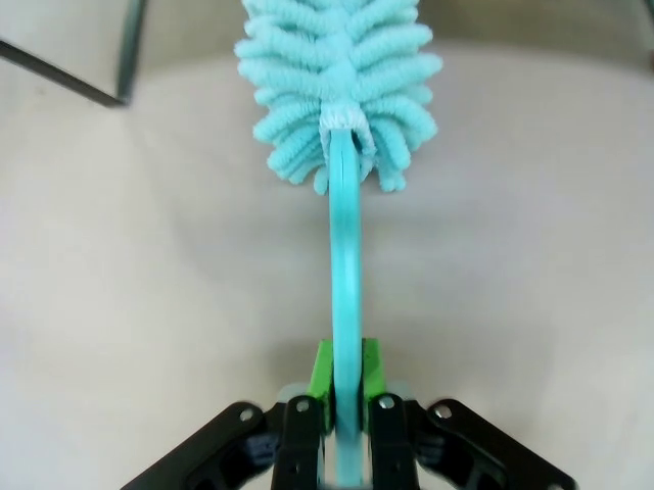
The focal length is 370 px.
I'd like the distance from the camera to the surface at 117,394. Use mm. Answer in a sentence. The surface at 117,394 sits 207 millimetres from the camera.
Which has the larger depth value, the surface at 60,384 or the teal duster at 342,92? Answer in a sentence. Of the surface at 60,384 and the teal duster at 342,92, the camera is farther from the surface at 60,384.
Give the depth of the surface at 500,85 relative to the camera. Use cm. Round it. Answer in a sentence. The depth of the surface at 500,85 is 18 centimetres.
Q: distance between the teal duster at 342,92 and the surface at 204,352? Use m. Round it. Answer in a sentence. Measured in 3D, the distance from the teal duster at 342,92 to the surface at 204,352 is 0.16 metres.
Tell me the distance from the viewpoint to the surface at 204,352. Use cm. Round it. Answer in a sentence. From where the picture was taken, the surface at 204,352 is about 20 centimetres away.
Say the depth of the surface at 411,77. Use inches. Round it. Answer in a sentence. In camera coordinates, the surface at 411,77 has a depth of 4 inches.
